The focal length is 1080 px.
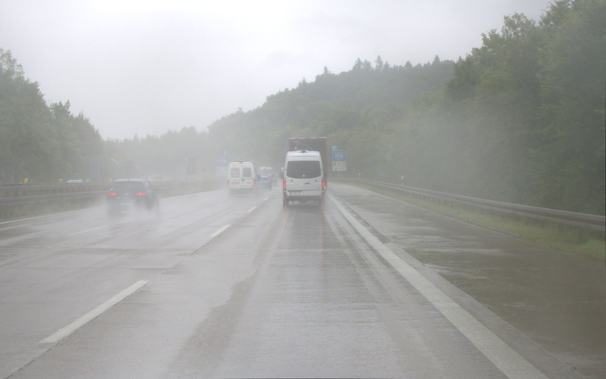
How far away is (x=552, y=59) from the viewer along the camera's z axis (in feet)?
142

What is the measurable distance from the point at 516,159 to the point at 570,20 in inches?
398

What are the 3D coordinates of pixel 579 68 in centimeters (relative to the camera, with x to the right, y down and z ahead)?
(944, -395, 3659)

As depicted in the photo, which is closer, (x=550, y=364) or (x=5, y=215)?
(x=550, y=364)

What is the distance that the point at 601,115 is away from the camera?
3817cm

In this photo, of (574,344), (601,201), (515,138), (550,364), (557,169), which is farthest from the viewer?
(515,138)

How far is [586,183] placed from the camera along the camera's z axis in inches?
1530

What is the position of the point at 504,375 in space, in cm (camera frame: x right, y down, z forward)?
(157, 146, 838)

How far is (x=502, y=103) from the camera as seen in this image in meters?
55.3

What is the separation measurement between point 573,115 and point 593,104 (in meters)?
1.94

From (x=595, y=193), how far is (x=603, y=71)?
13.6 feet

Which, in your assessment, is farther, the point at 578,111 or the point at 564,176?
the point at 564,176

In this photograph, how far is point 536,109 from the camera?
48.7m

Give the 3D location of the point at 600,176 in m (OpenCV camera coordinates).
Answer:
(10.47, -0.33, 37.80)

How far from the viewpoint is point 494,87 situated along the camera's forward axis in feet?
195

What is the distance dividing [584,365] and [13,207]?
33028 mm

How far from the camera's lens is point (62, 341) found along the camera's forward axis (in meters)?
10.0

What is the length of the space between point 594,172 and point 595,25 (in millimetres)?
5089

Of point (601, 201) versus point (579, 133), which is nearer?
point (601, 201)

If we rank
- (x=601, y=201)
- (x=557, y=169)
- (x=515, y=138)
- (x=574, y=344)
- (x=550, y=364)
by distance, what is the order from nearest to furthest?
(x=550, y=364) → (x=574, y=344) → (x=601, y=201) → (x=557, y=169) → (x=515, y=138)

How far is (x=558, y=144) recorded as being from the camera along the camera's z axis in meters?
44.4

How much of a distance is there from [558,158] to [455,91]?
34.0 metres

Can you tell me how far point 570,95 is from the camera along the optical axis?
43693 millimetres
